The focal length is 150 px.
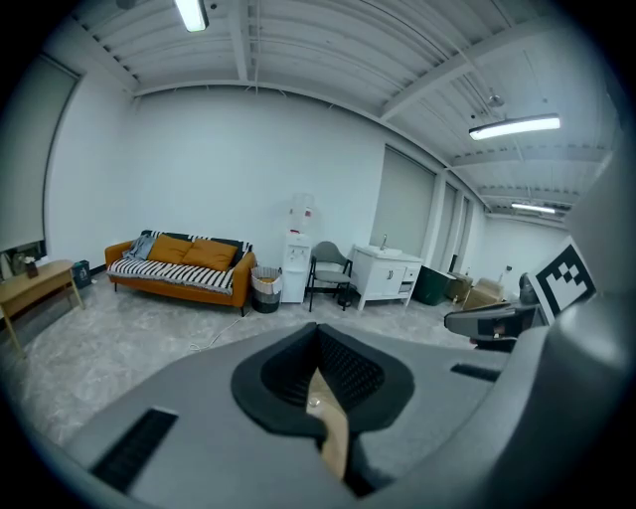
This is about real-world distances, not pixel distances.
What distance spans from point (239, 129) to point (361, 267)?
2.33 metres

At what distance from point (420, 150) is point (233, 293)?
3600 millimetres

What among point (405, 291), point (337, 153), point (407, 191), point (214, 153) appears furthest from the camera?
point (407, 191)

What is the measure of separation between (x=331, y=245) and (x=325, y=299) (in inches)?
29.80

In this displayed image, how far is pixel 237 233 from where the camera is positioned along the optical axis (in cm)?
168.4

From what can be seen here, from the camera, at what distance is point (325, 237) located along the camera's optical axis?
6.576ft

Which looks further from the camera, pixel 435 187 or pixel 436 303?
pixel 435 187

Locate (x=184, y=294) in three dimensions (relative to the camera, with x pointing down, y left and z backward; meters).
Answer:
(0.388, 1.164, -1.060)

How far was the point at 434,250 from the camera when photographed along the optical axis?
2.95m

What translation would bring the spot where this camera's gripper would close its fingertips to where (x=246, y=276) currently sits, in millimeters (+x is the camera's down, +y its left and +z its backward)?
(191, 658, -1237)

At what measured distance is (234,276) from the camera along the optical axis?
1175 millimetres

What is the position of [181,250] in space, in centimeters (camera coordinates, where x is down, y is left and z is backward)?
(-1.2, 146.4, -132.5)

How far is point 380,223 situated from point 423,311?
1594 millimetres

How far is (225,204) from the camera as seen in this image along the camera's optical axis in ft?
5.14

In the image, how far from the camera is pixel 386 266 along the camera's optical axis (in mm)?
1808

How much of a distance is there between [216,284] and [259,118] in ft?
6.36

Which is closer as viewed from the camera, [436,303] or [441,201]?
[436,303]

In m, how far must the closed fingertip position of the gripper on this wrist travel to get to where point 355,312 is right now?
1.89

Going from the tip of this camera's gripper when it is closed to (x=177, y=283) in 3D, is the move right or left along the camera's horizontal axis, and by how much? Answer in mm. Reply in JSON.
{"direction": "left", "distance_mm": 1217}

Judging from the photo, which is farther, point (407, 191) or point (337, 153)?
point (407, 191)

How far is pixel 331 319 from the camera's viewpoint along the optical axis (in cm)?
157.7

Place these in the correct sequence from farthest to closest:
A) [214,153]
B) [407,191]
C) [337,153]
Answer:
[407,191] → [337,153] → [214,153]

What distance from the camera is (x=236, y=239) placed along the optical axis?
5.561ft

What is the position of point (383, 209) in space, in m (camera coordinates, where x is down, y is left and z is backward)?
(-0.680, -1.094, -2.268)

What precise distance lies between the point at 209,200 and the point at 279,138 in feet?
3.68

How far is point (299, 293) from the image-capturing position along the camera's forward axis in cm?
174.5

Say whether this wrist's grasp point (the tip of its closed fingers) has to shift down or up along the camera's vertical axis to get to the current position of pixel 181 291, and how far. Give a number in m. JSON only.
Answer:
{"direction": "down", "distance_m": 0.305}
